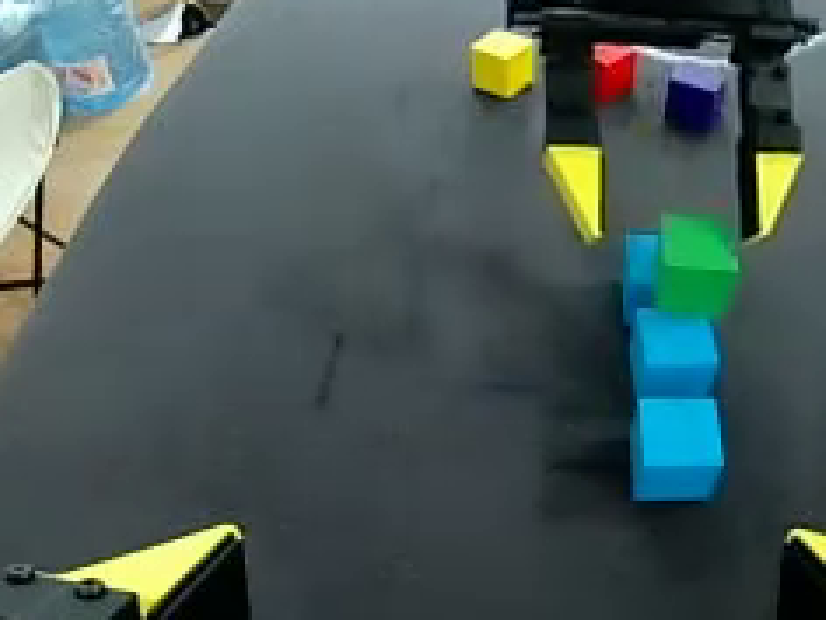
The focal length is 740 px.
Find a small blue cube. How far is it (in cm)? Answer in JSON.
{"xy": [673, 429], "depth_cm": 26.7}
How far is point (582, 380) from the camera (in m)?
0.321
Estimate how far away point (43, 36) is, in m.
1.652
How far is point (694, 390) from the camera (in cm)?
29.5
